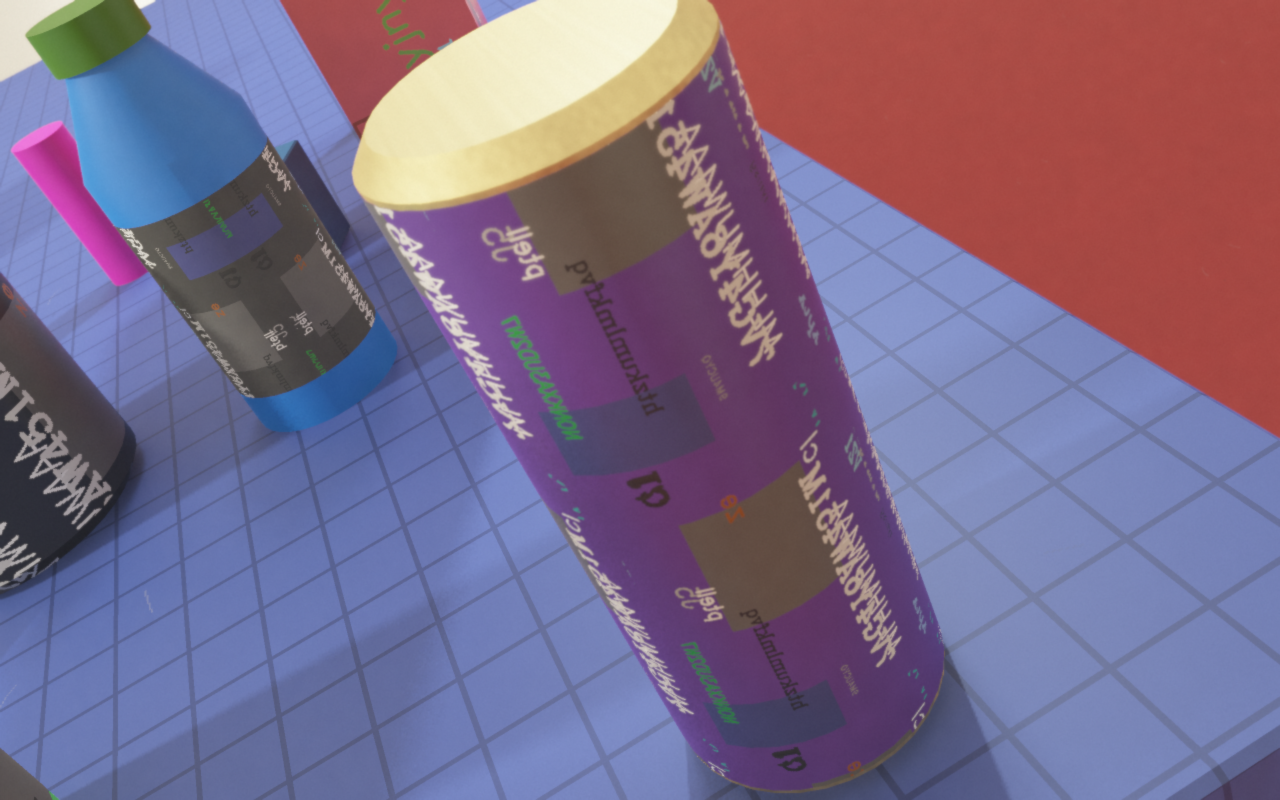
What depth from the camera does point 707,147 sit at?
14.8 cm

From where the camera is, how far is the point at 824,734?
0.20m

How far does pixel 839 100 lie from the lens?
7.213 feet

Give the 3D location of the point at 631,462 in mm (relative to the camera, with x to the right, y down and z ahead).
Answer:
(-1, 9, 166)

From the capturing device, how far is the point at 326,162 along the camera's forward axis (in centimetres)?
57.8

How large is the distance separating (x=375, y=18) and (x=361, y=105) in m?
0.03

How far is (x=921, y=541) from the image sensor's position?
25.1 cm

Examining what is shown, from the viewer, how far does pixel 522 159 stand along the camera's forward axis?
0.458ft

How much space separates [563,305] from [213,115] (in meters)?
0.23

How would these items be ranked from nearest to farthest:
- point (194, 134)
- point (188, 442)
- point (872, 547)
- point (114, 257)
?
point (872, 547)
point (194, 134)
point (188, 442)
point (114, 257)

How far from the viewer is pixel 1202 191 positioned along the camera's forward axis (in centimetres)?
159.1

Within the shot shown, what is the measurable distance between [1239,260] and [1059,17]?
32.62 inches

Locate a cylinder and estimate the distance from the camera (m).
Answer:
(74, 201), 0.530 m

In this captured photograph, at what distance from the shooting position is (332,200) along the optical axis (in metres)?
0.49

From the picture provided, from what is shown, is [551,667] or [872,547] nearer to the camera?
[872,547]

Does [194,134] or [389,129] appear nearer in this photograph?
[389,129]

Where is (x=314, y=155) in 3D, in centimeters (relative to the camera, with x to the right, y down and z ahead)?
(-16.0, -12.0, 59.3)

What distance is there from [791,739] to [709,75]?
11.2cm
